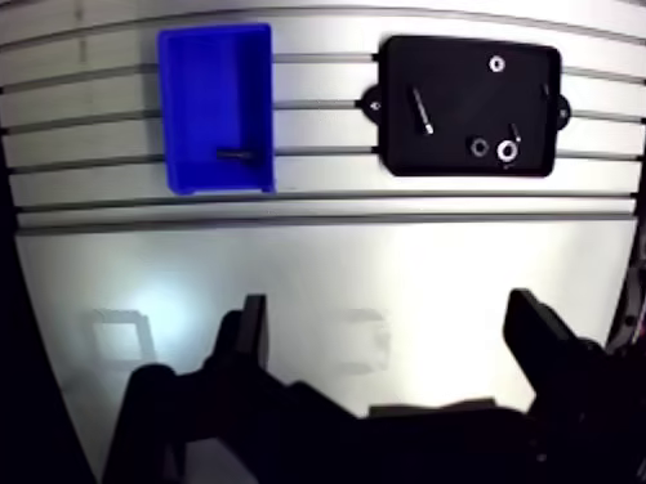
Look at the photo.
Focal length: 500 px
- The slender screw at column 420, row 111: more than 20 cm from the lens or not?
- yes
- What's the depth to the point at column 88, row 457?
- 66.9 cm
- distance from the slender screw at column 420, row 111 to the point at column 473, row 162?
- 8.8 cm
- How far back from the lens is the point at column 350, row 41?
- 47.8 cm
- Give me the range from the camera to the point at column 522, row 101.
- 50.4 cm
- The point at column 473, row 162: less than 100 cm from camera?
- yes
